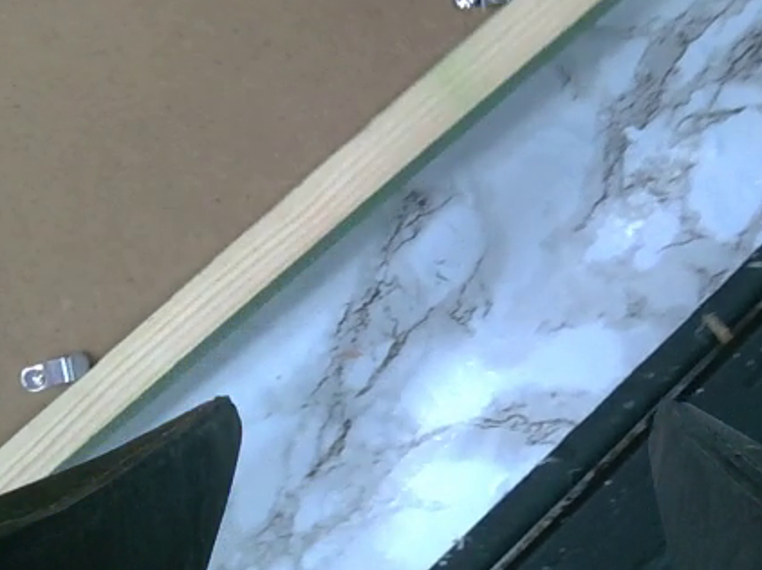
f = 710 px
how much left or right till im lined up with the metal clip at (42, 379)
a: right by 16 cm
b: left by 16 cm
Answer: b
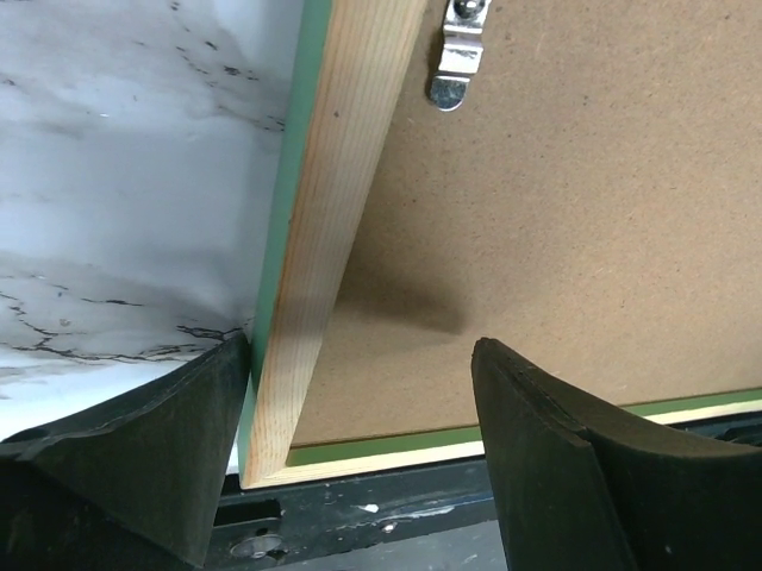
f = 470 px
how much left or right till im lined up with the metal clip at (456, 41)
a: right by 2 cm
b: left by 2 cm
Answer: a
